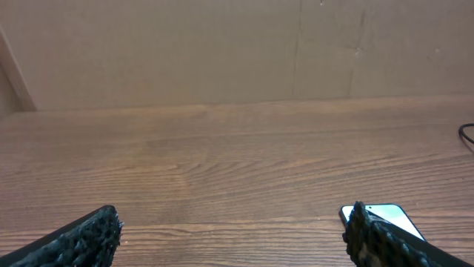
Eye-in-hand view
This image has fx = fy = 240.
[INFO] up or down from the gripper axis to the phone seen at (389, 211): Down
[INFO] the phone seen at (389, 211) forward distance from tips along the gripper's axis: 5.9 inches
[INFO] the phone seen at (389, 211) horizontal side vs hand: Right
